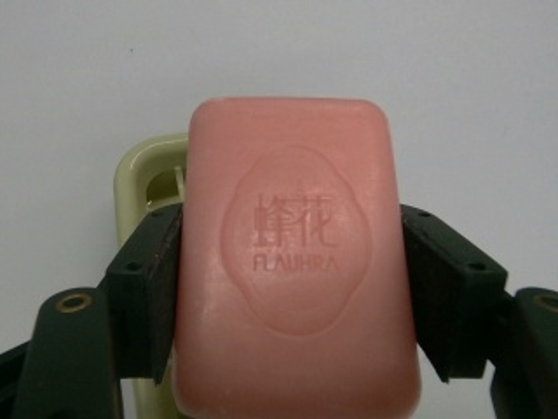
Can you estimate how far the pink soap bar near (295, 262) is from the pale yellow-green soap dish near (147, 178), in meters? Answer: approximately 0.094 m
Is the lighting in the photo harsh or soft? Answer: Soft and slightly dim
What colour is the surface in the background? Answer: Light grey
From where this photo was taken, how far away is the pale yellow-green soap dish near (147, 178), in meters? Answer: approximately 0.149 m
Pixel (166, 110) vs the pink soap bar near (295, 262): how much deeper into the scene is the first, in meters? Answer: approximately 0.114 m
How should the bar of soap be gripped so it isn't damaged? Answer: Gently but firmly, by its sides
